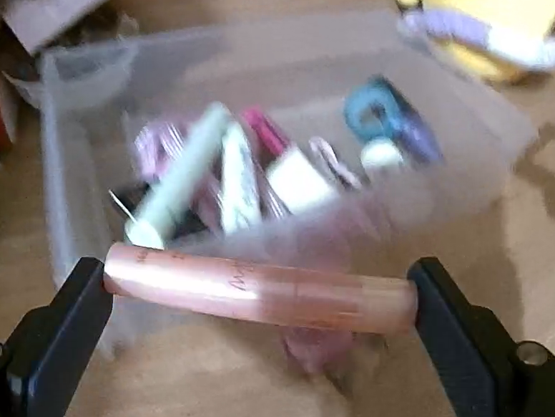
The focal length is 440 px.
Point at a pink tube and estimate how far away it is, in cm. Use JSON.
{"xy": [260, 290], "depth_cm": 10.4}
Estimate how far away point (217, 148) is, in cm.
22.7
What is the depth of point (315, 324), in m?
0.104
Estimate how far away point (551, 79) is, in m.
0.410
